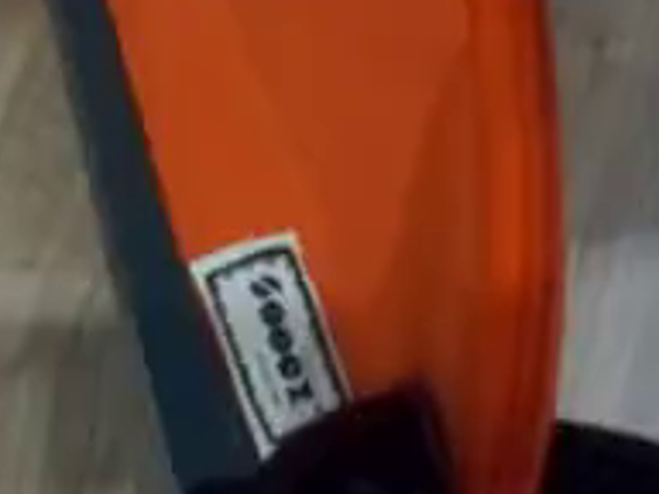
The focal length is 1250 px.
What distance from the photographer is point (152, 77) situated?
8.55 inches

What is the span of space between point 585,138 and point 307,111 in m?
0.112

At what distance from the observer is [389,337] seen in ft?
0.641

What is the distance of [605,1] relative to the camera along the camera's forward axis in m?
0.304

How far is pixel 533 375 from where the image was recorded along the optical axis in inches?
6.79

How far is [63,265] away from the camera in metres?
0.251

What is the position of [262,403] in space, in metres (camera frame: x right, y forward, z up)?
(-0.011, 0.205, -0.026)

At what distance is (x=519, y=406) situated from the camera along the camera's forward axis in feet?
0.562

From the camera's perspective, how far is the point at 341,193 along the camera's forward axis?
0.200 m

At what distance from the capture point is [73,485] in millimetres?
242

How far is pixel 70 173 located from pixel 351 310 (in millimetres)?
83

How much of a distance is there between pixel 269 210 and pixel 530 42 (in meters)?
0.050

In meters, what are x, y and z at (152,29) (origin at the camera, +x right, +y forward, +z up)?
(-0.031, 0.216, 0.037)

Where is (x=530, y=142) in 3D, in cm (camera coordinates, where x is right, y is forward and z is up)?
(2.7, 17.8, 1.4)

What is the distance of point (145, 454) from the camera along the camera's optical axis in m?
0.248

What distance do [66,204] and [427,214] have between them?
0.307ft
